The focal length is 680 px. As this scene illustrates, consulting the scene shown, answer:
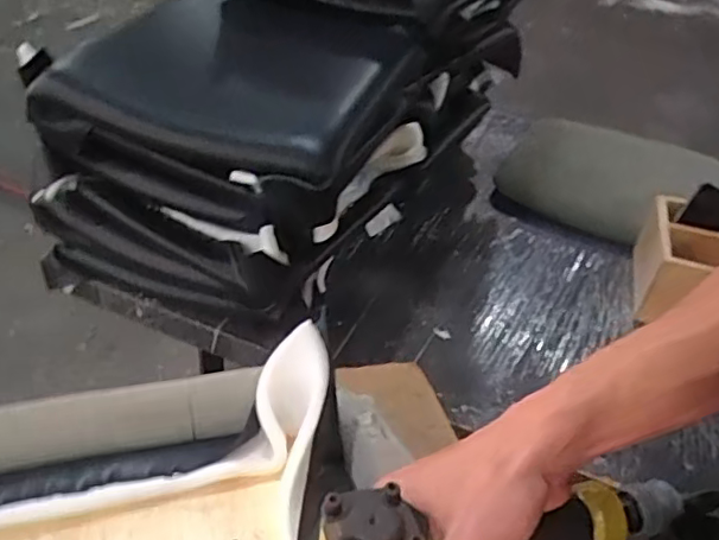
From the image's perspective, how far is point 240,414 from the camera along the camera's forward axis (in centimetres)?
55.7

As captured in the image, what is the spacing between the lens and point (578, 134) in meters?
1.53

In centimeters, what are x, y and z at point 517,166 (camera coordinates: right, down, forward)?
(32.7, -21.5, 146.0)

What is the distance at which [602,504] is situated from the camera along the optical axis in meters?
0.39

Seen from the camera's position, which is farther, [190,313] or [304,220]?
[190,313]

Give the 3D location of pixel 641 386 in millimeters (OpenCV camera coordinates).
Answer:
(140, 58, 355)

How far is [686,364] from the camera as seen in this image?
35.5 cm

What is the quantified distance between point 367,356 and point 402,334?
0.09 metres

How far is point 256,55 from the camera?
1160 mm

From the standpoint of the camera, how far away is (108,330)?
1.97 metres

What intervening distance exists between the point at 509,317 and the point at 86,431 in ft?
2.77

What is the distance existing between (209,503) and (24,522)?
5.12 inches

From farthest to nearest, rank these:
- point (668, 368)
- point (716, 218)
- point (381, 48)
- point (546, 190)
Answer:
point (546, 190) > point (716, 218) > point (381, 48) > point (668, 368)

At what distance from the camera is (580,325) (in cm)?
122.0

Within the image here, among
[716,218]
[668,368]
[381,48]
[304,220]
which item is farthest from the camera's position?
[716,218]

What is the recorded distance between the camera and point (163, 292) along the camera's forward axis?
1147 mm

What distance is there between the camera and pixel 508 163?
145.2 cm

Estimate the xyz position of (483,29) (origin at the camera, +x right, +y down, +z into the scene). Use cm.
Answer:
(21.4, -42.0, 121.7)

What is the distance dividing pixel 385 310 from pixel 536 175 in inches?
19.70

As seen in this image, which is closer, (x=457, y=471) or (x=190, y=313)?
(x=457, y=471)

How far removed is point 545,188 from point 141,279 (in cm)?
85.3

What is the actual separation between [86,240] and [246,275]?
1.217 ft

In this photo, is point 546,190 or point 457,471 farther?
point 546,190
